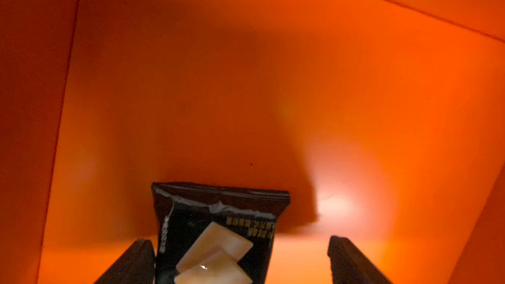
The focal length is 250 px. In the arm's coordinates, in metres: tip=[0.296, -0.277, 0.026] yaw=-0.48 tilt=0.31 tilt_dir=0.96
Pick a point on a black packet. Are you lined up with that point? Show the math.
Black packet: pixel (216, 253)
Where the gripper would land: (236, 249)
Offset right in the image ≈ -0.008 m
Offset up in the image ≈ 0.003 m
Image right, in the arm's axes = (cos(yaw), sin(yaw)) = (cos(-0.48), sin(-0.48)) = (0.887, -0.462)
Image up, in the arm's axes = (-sin(yaw), cos(yaw)) = (0.462, 0.887)
Move = offset right × image right + offset up × image up = -0.008 × (0.887, -0.462) + 0.003 × (0.462, 0.887) = (-0.006, 0.006) m
New position = tip + move = (0.296, -0.277) + (-0.006, 0.006) = (0.290, -0.271) m
Length of the move = √((-0.006)² + 0.006²) = 0.008 m
Lined up (within 0.02 m)? 0.008 < 0.02, so yes
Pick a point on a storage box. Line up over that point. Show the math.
Storage box: pixel (223, 59)
Where the gripper would land: (236, 249)
Offset right in the image ≈ -0.005 m
Offset up in the image ≈ 0.067 m
Image right, in the arm's axes = (cos(yaw), sin(yaw)) = (cos(-0.48), sin(-0.48)) = (0.887, -0.462)
Image up, in the arm's axes = (-sin(yaw), cos(yaw)) = (0.462, 0.887)
Move = offset right × image right + offset up × image up = -0.005 × (0.887, -0.462) + 0.067 × (0.462, 0.887) = (0.027, 0.062) m
New position = tip + move = (0.296, -0.277) + (0.027, 0.062) = (0.323, -0.215) m
Length of the move = √(0.027² + 0.062²) = 0.068 m
Lined up to begin with (within 0.02 m)? 0.068 ≥ 0.02, so no
